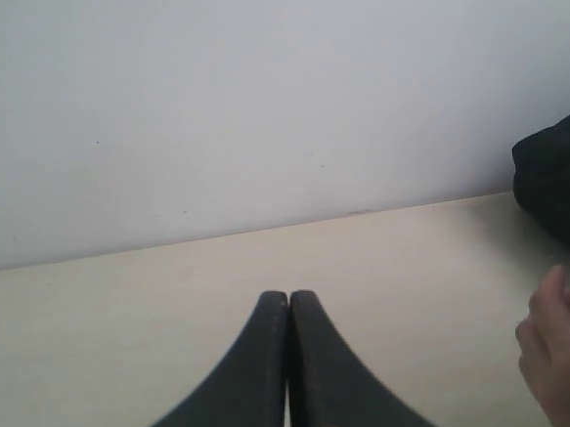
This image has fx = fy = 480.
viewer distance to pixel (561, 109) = 68.5 cm.
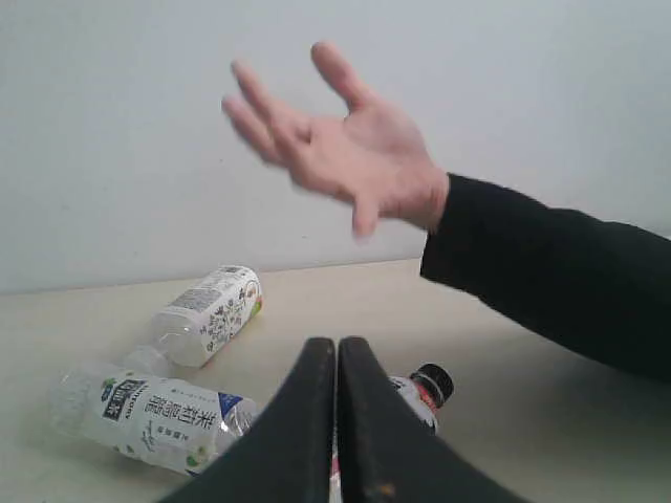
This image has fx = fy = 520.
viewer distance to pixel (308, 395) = 8.9 cm.
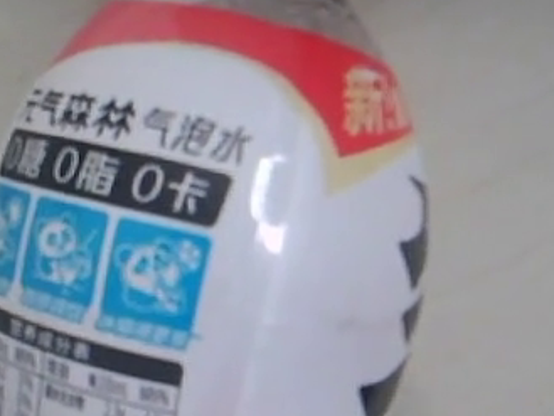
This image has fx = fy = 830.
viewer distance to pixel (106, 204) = 9.7 cm.
